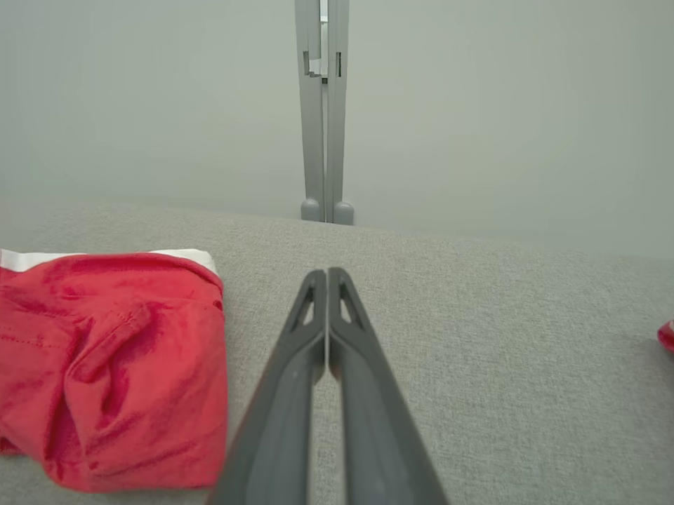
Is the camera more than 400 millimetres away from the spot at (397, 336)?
No.
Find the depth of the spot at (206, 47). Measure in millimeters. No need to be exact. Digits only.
564
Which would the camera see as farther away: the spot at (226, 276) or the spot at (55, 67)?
spot at (55, 67)
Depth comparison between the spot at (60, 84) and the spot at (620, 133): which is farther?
spot at (60, 84)
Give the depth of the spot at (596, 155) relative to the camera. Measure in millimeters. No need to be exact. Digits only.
560
